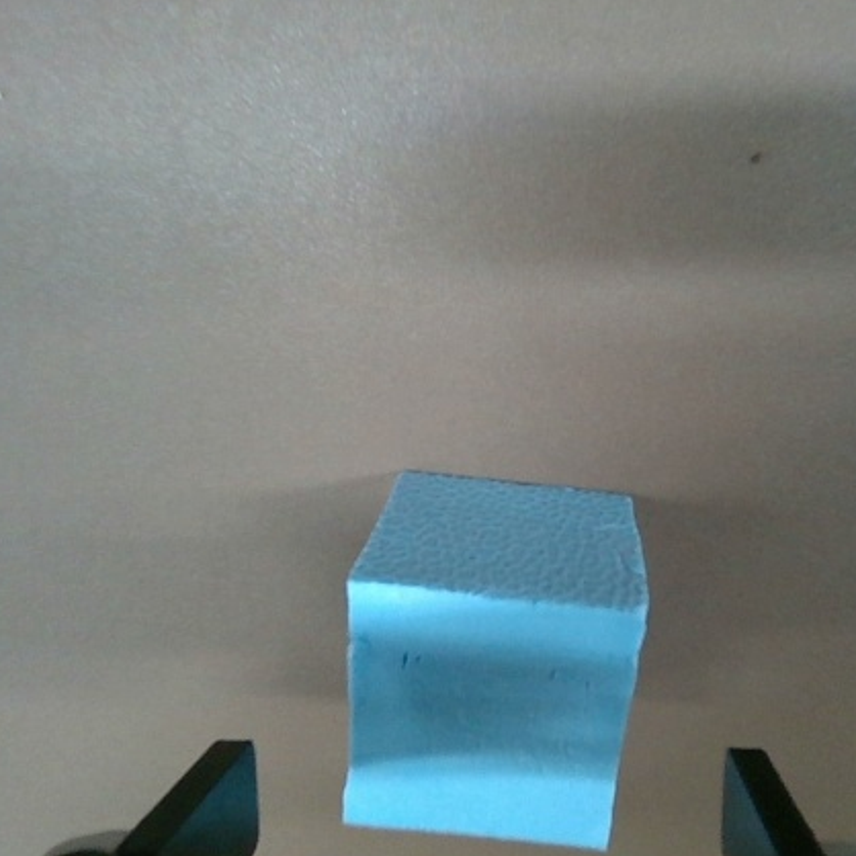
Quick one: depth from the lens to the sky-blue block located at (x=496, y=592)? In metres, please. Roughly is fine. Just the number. 0.15
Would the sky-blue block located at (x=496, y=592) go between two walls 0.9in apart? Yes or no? no
